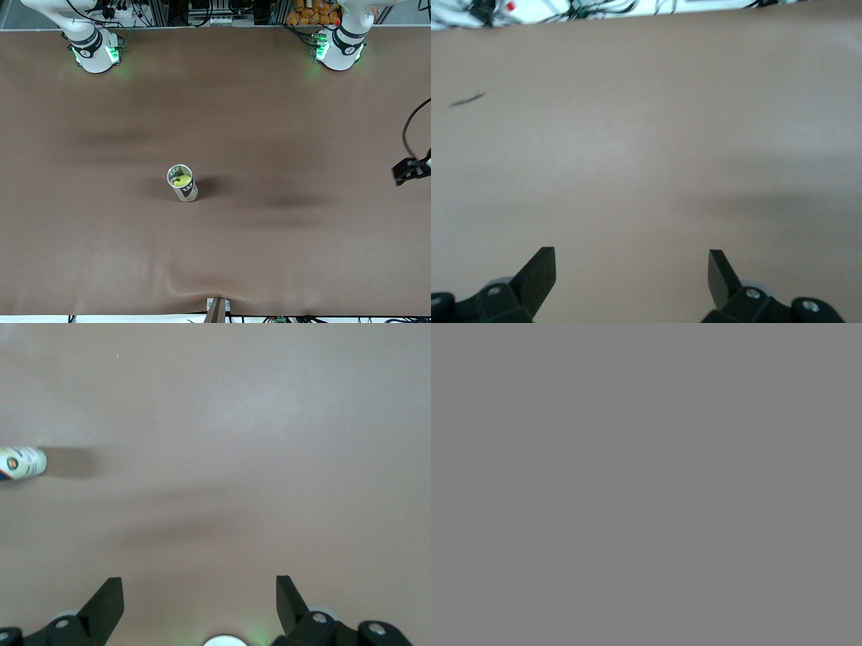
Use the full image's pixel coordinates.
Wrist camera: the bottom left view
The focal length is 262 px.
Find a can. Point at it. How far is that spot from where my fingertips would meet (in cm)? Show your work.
Where the fingertips would meet: pixel (199, 580), depth ≈ 16.4 cm
Can: pixel (22, 464), depth ≈ 56.3 cm
Forward = object depth - fingertip depth = 56.3 - 16.4 = 39.9 cm
Right of the fingertips ≈ -41.4 cm
Down from the fingertips ≈ -10.7 cm
Straight-line distance = √(forward² + right² + down²) = √(39.9² + (-41.4)² + (-10.7)²) = 58.5 cm
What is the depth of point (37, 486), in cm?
67.4
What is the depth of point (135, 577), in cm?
70.8
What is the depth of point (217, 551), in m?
0.684
